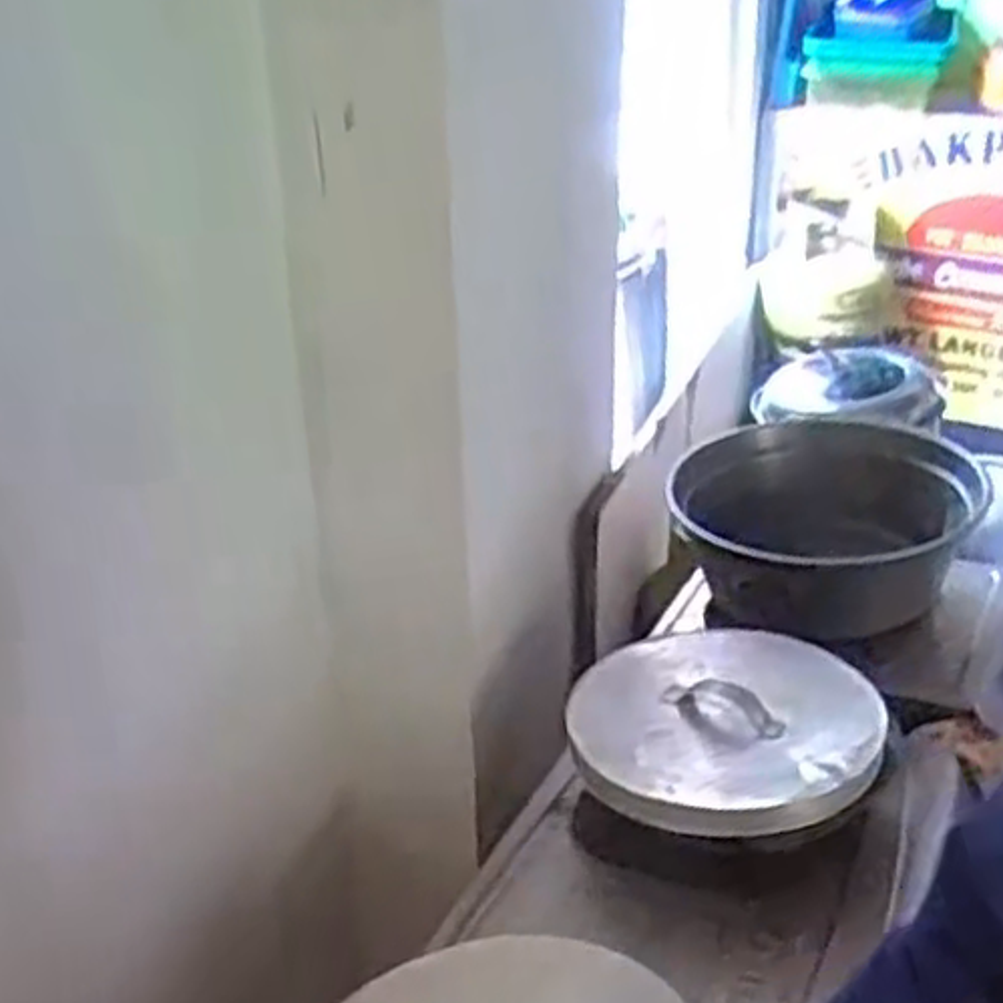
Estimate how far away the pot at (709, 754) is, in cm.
107.4
